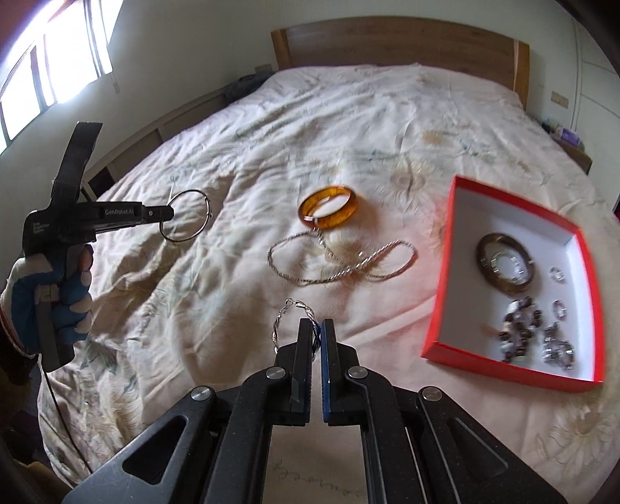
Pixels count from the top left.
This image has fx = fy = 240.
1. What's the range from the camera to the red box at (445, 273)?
About 16.2 cm.
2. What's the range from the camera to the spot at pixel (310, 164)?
About 37.2 cm.
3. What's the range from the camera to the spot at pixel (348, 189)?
About 28.2 cm.
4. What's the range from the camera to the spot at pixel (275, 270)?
About 24.2 cm.
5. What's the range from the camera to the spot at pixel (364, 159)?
About 35.2 cm.
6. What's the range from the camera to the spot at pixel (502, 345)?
About 14.9 cm.
